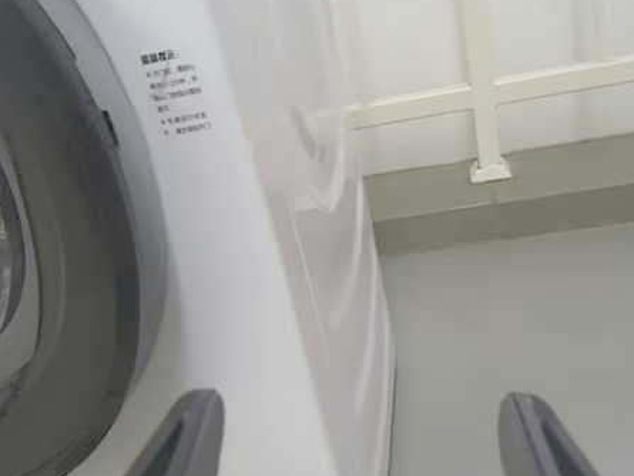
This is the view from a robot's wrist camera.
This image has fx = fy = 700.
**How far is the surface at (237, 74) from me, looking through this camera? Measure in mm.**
425 millimetres

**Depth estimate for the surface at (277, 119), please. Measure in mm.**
495 millimetres

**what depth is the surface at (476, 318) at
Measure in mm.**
1049 millimetres

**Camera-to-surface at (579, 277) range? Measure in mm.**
1096 millimetres

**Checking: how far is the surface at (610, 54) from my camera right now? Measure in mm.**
1302 millimetres

